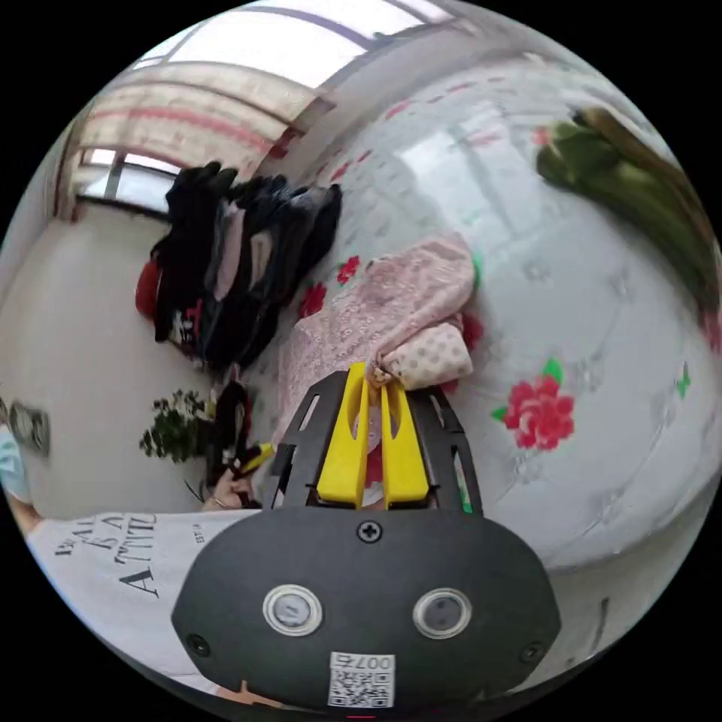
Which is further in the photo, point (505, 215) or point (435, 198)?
point (435, 198)

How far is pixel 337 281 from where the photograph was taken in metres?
0.477

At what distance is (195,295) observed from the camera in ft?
1.647

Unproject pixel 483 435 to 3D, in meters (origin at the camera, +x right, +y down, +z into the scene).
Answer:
(0.132, 0.074, 0.202)

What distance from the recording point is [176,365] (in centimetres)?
111.8

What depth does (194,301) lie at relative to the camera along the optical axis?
1.684 ft

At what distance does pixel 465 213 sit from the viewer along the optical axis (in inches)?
10.54

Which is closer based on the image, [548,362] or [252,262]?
[548,362]

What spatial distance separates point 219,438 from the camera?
26.87 inches

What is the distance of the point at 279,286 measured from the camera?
60.8 centimetres

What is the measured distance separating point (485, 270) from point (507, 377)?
143 mm

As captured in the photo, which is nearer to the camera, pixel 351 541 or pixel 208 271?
pixel 351 541

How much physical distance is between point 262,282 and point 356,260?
336 millimetres

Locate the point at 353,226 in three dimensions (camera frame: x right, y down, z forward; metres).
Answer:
(-0.024, -0.380, 0.499)

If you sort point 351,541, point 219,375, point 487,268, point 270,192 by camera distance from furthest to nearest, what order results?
point 219,375, point 270,192, point 487,268, point 351,541

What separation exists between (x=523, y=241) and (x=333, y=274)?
417 mm

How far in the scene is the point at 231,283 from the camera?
20.18 inches

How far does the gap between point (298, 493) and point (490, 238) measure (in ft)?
1.135

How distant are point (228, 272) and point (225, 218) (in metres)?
0.153

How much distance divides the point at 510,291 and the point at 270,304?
0.691 m

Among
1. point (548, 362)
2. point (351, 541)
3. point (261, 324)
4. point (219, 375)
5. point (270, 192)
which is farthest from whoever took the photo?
point (219, 375)

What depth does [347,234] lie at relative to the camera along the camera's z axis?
0.507 metres

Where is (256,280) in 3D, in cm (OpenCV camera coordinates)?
(-32.7, -26.7, 57.4)
